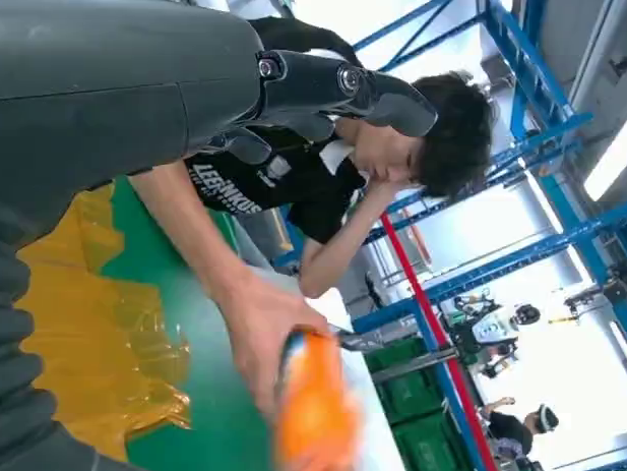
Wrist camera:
### Depth-wise, which is further back, the surface at [371, 207] or the surface at [364, 393]?
A. the surface at [364, 393]
B. the surface at [371, 207]
A.

### Of the surface at [511, 337] and the surface at [337, 158], which one is farther from the camera?
A. the surface at [337, 158]
B. the surface at [511, 337]
B.

### how far is the surface at [334, 173] from the surface at [371, 207] in real life
A. 0.270 meters
B. 0.137 meters
C. 0.531 meters
B.

### What distance separates the surface at [334, 173] from the camera?
A. 2.058 meters
B. 1.012 meters
C. 0.498 meters
B.

